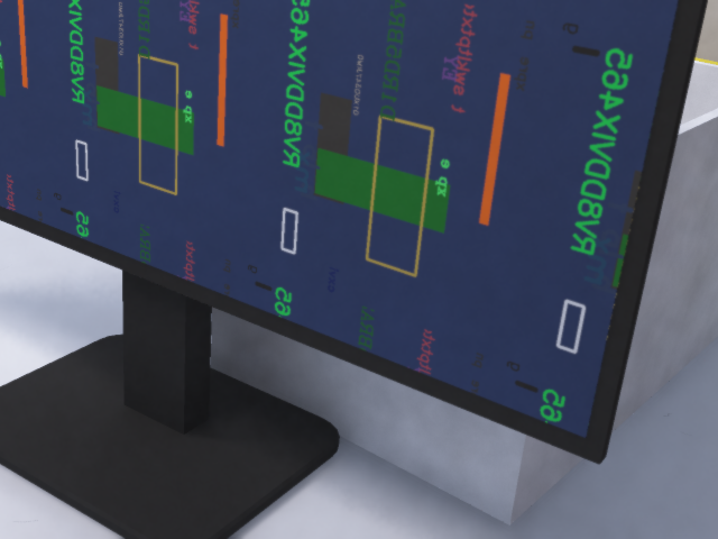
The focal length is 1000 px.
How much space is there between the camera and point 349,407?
0.671 m

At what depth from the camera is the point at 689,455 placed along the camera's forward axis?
0.704 meters

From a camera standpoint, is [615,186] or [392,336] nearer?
[615,186]

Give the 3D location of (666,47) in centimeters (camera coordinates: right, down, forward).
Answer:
(12.1, -8.7, 39.9)

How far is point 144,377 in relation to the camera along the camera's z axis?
2.162 ft

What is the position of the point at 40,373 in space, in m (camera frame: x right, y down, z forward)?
(-0.228, 0.074, 0.707)

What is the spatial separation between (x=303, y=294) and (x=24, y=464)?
0.216 m

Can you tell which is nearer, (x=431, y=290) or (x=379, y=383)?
(x=431, y=290)

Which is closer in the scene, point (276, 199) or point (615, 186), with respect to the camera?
point (615, 186)

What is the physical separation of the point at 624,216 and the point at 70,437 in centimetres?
38.9

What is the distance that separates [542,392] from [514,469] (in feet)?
0.441

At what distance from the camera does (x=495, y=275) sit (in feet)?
1.555

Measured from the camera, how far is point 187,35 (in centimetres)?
53.4

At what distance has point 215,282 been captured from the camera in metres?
0.580

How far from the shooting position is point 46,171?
635 mm

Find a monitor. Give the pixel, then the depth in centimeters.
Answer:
(292, 213), 53.2 centimeters

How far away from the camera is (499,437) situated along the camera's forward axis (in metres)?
0.599

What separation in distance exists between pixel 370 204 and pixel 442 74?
0.079 m
